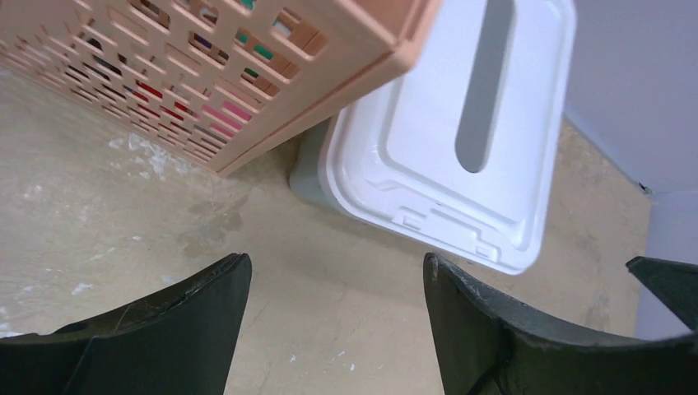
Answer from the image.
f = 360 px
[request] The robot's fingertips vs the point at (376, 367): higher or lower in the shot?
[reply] Higher
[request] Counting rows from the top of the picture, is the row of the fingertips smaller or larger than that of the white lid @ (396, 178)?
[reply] Larger
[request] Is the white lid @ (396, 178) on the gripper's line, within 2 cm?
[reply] No
